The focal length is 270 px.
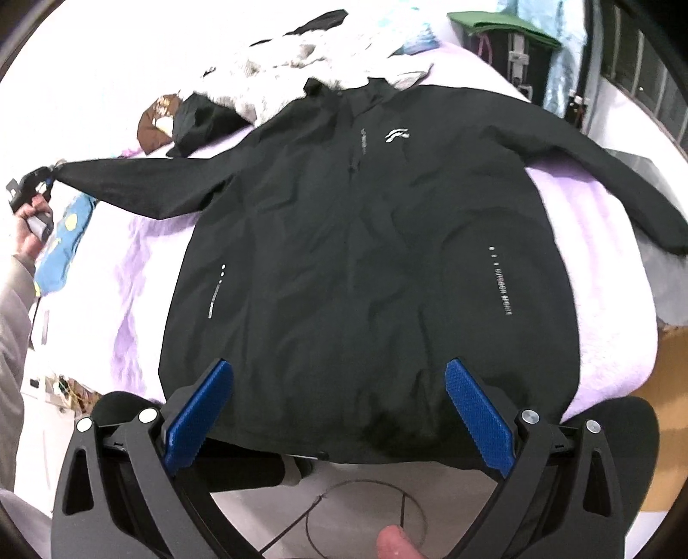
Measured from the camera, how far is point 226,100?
535mm

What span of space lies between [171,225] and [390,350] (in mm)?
557

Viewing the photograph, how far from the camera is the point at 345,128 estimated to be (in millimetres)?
480

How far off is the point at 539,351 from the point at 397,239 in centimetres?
22.5

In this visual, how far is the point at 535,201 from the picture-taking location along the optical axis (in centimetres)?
26.1

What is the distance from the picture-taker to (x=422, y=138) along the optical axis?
406 millimetres

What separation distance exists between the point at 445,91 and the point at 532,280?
1.466 feet

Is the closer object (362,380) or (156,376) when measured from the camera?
(362,380)

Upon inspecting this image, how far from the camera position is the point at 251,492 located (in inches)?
24.62

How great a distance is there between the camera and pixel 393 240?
340mm

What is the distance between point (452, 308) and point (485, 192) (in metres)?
0.170

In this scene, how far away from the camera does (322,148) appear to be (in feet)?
1.542

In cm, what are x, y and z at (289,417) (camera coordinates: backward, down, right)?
(-28.7, 15.6, -6.0)

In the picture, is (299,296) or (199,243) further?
(199,243)

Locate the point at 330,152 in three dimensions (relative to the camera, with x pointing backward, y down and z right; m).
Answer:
(-0.459, -0.257, -0.018)

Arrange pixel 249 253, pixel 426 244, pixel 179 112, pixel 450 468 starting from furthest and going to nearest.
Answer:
pixel 179 112 > pixel 450 468 > pixel 249 253 > pixel 426 244

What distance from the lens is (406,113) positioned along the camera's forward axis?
445 millimetres

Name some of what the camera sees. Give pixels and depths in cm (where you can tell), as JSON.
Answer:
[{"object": "green-topped box", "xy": [503, 30]}, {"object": "sleeve", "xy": [142, 184]}, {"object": "purple blanket", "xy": [602, 267]}, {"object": "large black jacket", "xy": [361, 257], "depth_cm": 33.9}]
